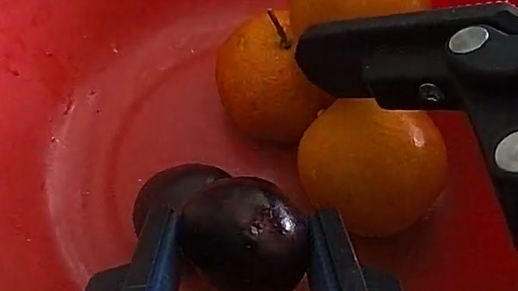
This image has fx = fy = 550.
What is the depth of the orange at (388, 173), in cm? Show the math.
Actual size ≈ 3.8 cm
Endpoints: (298, 152), (443, 186)
Apparent size = √((443 − 298)² + (186 − 152)²) = 149 px
Distance from the camera = focal length × actual size / apparent size = 550 × 3.8 / 149 = 14.0 cm
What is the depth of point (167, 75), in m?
0.182
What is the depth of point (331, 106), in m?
0.139
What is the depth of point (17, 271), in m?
0.126
